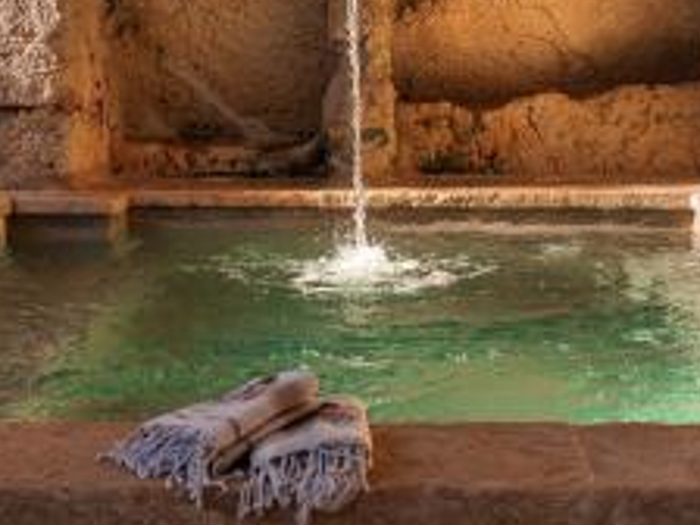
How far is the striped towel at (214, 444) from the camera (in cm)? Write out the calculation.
Edge pixels: (107, 457), (319, 380)
Real size ~ 33.3 cm
Size in the image = sqrt((319 - 107)**2 + (457 - 380)**2) = 226 px
Focal length ~ 1180 px
Depth = focal length * real size / size in the image = 1180 * 33.3 / 226 = 173.9 cm
